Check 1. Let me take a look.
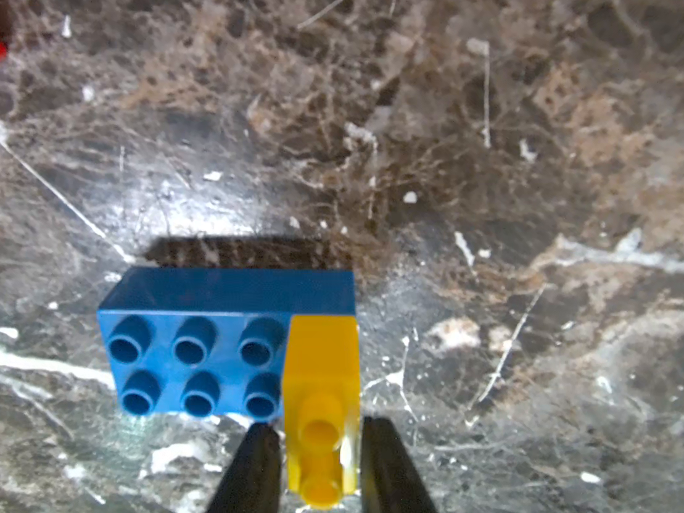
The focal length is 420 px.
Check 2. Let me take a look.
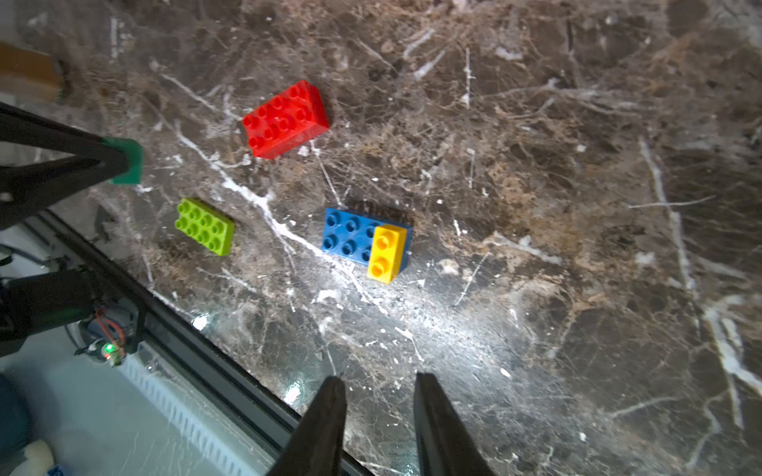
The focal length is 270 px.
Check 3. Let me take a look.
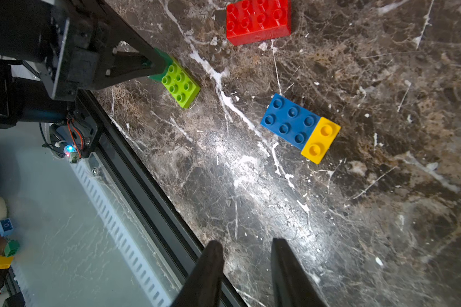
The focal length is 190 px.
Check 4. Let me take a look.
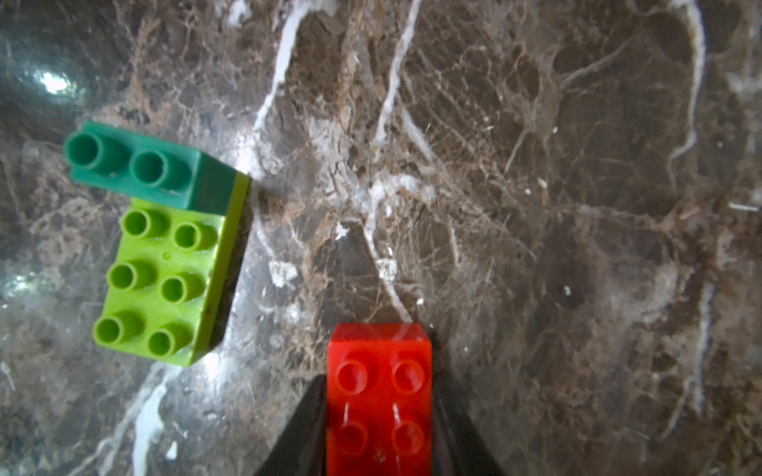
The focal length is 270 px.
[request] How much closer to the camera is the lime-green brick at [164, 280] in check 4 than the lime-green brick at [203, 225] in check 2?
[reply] 17.6 centimeters.
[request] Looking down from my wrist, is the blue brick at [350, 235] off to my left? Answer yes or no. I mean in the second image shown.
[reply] Yes.
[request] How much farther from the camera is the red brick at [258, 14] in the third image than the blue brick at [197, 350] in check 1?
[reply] 7.3 centimeters.
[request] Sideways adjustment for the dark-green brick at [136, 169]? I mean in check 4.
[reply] 6.1 centimeters to the left.
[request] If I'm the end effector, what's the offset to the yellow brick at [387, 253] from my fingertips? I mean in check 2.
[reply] 0.3 centimeters to the right, 0.5 centimeters up, 8.2 centimeters forward.
